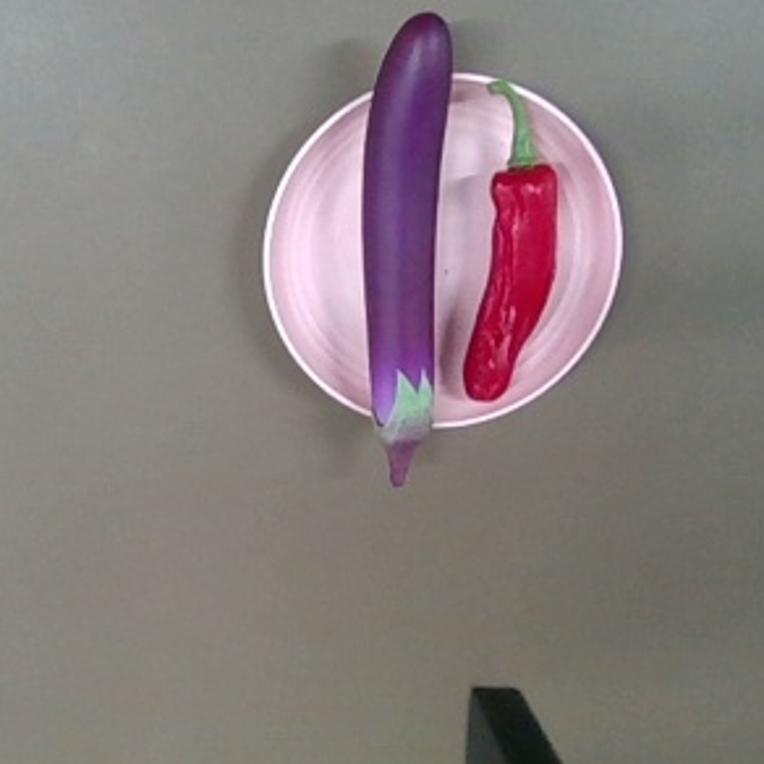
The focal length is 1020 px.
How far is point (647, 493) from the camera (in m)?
0.623
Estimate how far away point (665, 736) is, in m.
0.663
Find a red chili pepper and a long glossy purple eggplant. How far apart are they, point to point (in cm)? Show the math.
Red chili pepper: pixel (524, 189), depth ~ 53.2 cm
Long glossy purple eggplant: pixel (414, 85), depth ~ 49.6 cm
Difference across the image ~ 7.8 cm
Depth difference = 53.2 - 49.6 = 3.6 cm
Total distance = sqrt(difference across the image**2 + depth difference**2) = sqrt(7.8**2 + 3.6**2) = 8.6 cm
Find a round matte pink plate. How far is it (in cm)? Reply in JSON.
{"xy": [315, 255], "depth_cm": 57.8}
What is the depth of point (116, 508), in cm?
63.2
